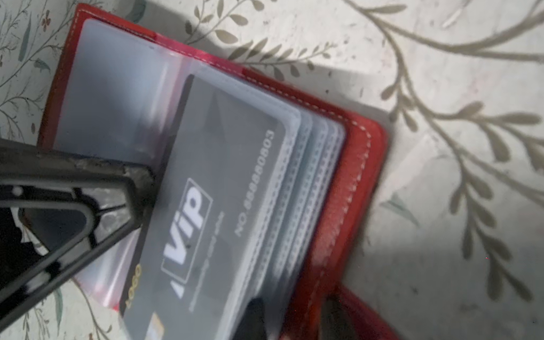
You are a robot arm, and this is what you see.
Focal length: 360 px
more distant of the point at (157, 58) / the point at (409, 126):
point at (157, 58)
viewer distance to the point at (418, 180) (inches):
3.4
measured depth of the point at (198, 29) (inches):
5.6
